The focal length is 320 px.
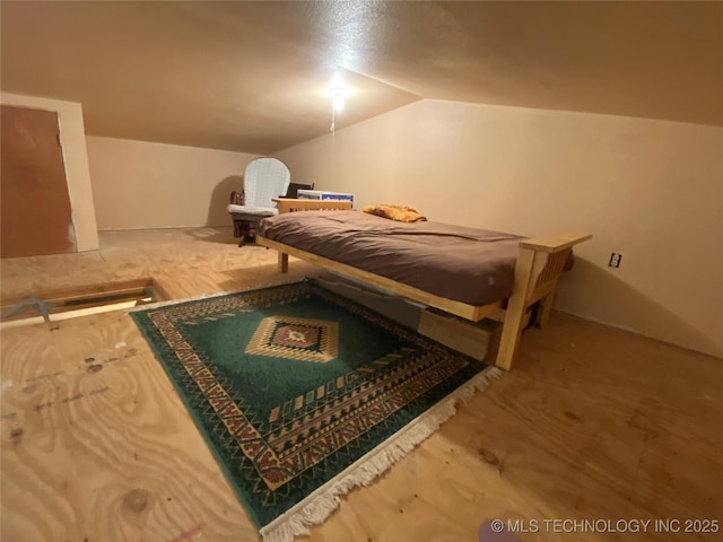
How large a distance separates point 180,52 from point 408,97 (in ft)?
6.79

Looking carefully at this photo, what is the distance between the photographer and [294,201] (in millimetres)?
3223

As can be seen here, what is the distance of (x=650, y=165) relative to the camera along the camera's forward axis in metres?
2.18

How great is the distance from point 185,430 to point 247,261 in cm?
227

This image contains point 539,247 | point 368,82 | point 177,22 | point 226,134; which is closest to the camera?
point 539,247

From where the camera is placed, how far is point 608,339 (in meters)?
2.18

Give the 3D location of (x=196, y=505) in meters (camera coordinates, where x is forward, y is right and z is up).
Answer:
(0.88, -0.45, -0.64)

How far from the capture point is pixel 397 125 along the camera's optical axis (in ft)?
11.8

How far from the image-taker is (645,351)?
205 cm

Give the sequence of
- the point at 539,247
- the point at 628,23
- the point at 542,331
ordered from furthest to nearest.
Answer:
the point at 542,331 → the point at 539,247 → the point at 628,23

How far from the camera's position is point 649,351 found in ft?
6.74

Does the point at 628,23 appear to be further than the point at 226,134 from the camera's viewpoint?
No

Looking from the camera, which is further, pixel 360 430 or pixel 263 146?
pixel 263 146

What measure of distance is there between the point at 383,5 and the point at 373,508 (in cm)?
184

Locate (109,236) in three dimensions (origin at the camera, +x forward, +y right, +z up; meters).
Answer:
(3.90, -3.06, 0.42)

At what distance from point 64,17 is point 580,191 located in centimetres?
339

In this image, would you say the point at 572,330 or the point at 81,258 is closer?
the point at 572,330

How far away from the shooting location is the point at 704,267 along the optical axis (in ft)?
6.79

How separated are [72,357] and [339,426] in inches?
51.1

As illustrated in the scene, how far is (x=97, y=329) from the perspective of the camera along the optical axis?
173 cm

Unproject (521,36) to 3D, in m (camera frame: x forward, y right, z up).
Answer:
(1.34, 0.66, 0.97)

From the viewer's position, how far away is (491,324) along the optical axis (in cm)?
175

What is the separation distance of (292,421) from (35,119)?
11.4ft
